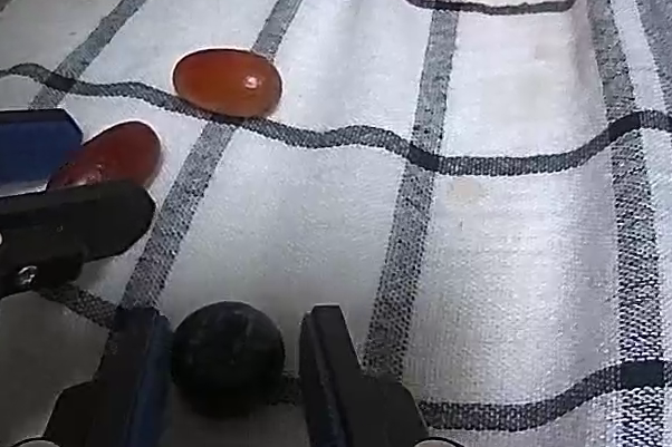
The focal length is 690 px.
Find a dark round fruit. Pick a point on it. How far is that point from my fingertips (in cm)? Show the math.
Where the fingertips would meet: pixel (239, 330), depth ≈ 12.9 cm
Dark round fruit: pixel (226, 348), depth ≈ 12.1 cm
Forward = object depth - fingertip depth = 12.1 - 12.9 = -0.8 cm
Right of the fingertips ≈ -0.2 cm
Down from the fingertips ≈ 0.1 cm
Total distance = √(forward² + right² + down²) = √((-0.8)² + (-0.2)² + 0.1²) = 0.8 cm
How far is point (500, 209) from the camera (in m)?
0.146
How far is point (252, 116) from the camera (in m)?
0.175
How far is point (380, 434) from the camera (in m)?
0.079
